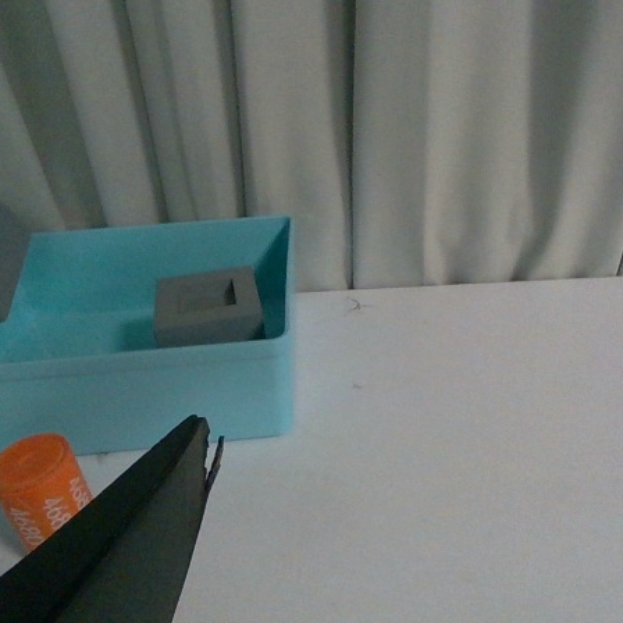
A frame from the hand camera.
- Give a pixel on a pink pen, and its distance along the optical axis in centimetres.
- not in view
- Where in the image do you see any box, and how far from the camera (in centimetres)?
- <128, 388>, 40.5 centimeters
